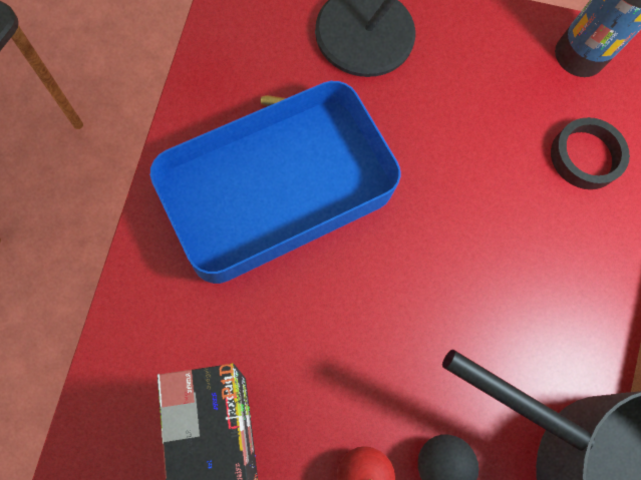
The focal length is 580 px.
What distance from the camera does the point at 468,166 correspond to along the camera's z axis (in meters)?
0.81

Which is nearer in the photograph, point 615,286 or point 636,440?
point 636,440

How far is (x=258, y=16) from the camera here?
0.85 m

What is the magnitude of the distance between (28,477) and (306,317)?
1.00m

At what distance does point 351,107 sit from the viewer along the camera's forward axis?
0.80 metres

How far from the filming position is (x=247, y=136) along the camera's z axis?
2.588ft

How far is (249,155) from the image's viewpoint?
2.563 feet

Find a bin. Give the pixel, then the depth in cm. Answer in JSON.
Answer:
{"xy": [275, 180], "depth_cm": 77.4}

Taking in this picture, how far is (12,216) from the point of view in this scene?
149.8 cm

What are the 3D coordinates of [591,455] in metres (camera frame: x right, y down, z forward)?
(0.322, 0.257, 0.705)

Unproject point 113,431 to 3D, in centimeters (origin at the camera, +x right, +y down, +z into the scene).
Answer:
(-24.2, 22.4, 67.3)

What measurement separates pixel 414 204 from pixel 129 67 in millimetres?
1184

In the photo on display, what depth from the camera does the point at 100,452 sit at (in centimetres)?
66.5

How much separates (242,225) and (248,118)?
13.9 cm

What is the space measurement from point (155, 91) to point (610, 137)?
122.3 centimetres

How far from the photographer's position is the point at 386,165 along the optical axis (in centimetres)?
77.3

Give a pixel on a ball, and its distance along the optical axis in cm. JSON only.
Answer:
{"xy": [447, 464], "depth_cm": 63.0}
